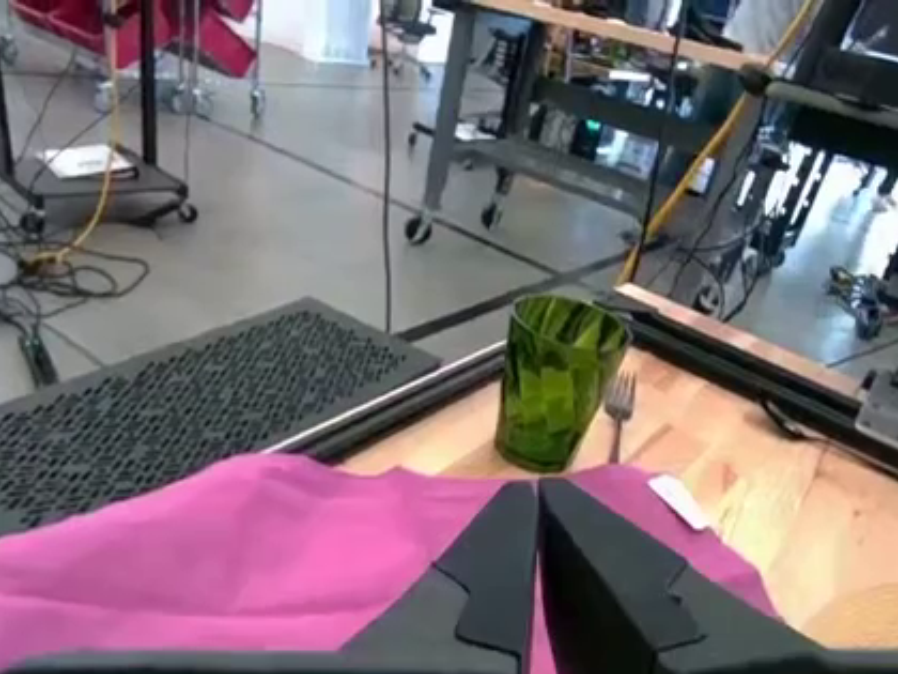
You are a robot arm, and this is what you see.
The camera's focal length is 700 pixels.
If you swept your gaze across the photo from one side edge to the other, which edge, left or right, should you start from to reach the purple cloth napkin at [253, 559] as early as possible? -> Left.
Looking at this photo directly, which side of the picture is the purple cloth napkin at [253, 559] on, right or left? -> Left.
